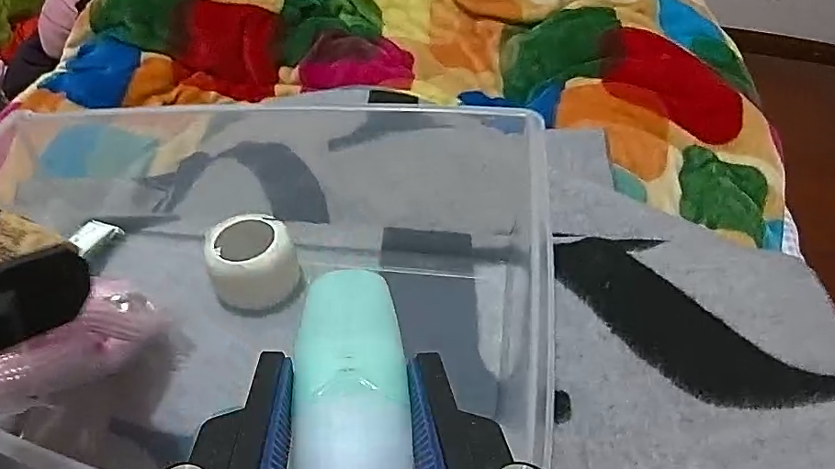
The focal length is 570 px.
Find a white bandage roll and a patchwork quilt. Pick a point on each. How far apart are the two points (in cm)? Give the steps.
White bandage roll: pixel (250, 255), depth ~ 24.4 cm
Patchwork quilt: pixel (286, 3), depth ~ 67.1 cm
Gap across the image ~ 30.2 cm
Depth gap = 67.1 - 24.4 = 42.7 cm
Distance = sqrt(gap across the image**2 + depth gap**2) = sqrt(30.2**2 + 42.7**2) = 52.3 cm
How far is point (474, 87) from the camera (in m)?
0.636
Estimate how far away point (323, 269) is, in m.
0.253
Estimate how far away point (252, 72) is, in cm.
67.0
